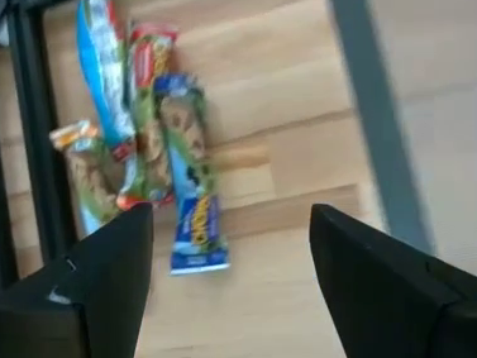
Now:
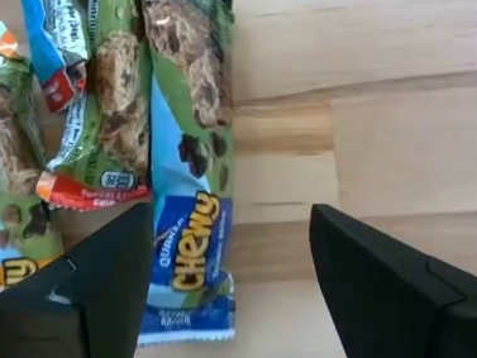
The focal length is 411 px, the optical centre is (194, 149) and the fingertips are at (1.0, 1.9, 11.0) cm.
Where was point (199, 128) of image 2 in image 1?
[194, 163]
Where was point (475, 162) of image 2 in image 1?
[342, 160]
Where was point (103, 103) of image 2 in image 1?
[145, 156]
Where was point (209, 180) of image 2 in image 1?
[203, 187]
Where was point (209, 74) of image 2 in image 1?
[196, 134]
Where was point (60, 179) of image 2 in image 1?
[128, 197]
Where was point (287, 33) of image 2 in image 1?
[238, 104]
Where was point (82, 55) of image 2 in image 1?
[132, 133]
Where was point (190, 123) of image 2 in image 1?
[190, 160]
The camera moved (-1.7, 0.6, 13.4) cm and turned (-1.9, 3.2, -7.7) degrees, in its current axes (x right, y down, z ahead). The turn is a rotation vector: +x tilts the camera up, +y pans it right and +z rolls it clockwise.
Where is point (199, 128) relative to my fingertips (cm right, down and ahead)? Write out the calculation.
In image 1: (194, 163)
Lens distortion: small
Corrected for the turn = (194, 163) rotated by (1.9, -3.2, 7.7) degrees = (170, 148)
Shift in x = 170 - 199 = -29 px
Pixels from centre = 170 - 194 = -24 px
Depth = (focal length · move right - pixels from centre · move ahead) / shift = (411 · (-1.7) - (-24) · 13.4) / (-29) = (-698.7 - (-321.6)) / (-29) = -377.1 / (-29) = 13.0 cm
Right of the camera = (x - centre x) · depth / focal length = (199 - 194) · 13.0 / 411 = 0.2 cm
Down from the camera = (y - centre y) · depth / focal length = (128 - 149) · 13.0 / 411 = -0.7 cm
Offset = (right, down, depth) - fingertips = (0.2, -0.7, 13.0) - (1.0, 1.9, 11.0) = (-0.8, -2.6, 2.0) cm
Would closing now pinch that exact spot? no
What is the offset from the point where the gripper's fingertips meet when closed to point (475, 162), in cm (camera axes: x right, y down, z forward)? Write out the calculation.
In image 1: (342, 160)
Lens distortion: small
Corrected for the turn = (342, 160) rotated by (1.9, -3.2, 7.7) degrees = (315, 164)
Shift in x = 315 - 475 = -160 px
Pixels from centre = 315 - 194 = 121 px
Depth = (focal length · move right - pixels from centre · move ahead) / shift = (411 · (-1.7) - 121 · 13.4) / (-160) = (-698.7 - 1621.4) / (-160) = -2320.1 / (-160) = 14.5 cm
Right of the camera = (x - centre x) · depth / focal length = (475 - 194) · 14.5 / 411 = 9.9 cm
Down from the camera = (y - centre y) · depth / focal length = (162 - 149) · 14.5 / 411 = 0.5 cm
Offset = (right, down, depth) - fingertips = (9.9, 0.5, 14.5) - (1.0, 1.9, 11.0) = (8.9, -1.4, 3.5) cm
Would closing now pinch that exact spot? no
